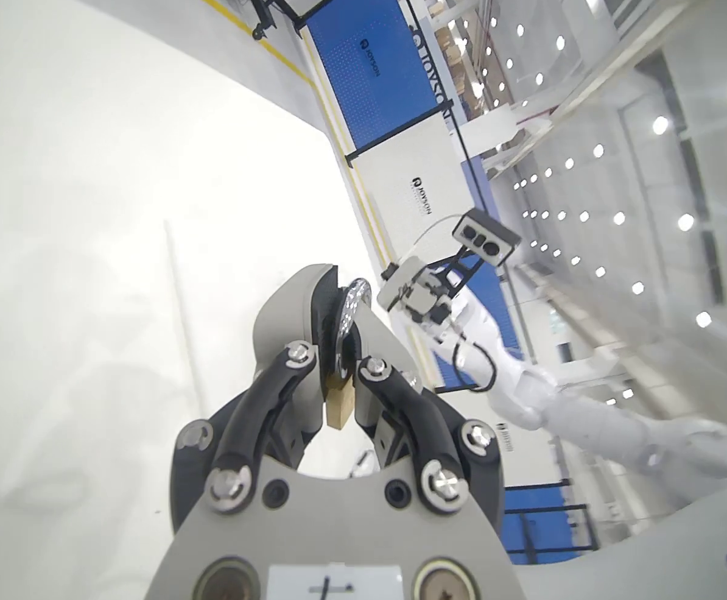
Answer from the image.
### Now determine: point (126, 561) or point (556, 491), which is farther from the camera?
Point (556, 491) is more distant.

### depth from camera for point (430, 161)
Somewhere near 9.5 feet.

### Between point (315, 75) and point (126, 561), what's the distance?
My estimate is 12.0 feet.

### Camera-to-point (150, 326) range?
About 0.7 feet from the camera.

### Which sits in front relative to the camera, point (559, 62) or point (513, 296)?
Point (513, 296) is the nearer one.

